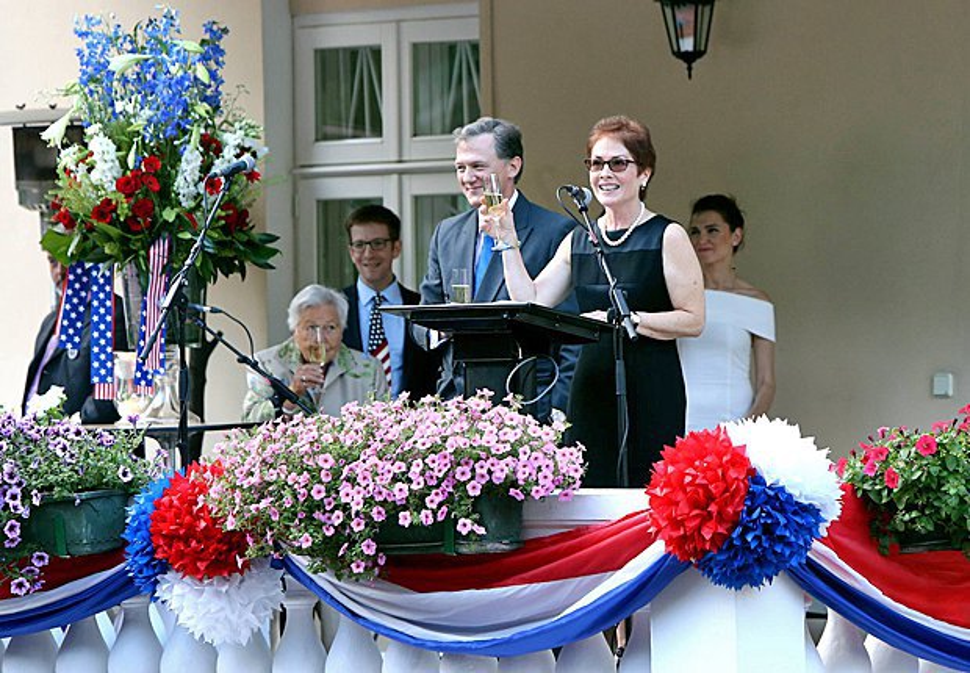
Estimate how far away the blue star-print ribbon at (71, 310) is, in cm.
1141.1
